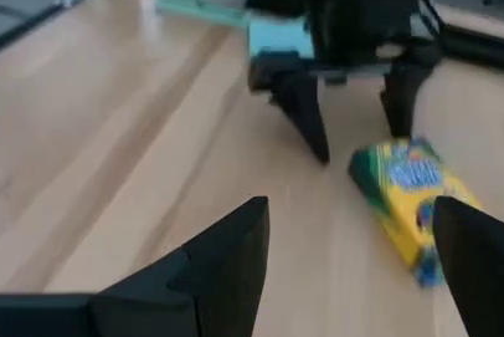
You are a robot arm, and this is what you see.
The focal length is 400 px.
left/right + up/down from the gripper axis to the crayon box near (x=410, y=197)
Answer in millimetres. You'd move 61mm right and 85mm down.
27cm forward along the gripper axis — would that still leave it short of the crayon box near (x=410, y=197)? no
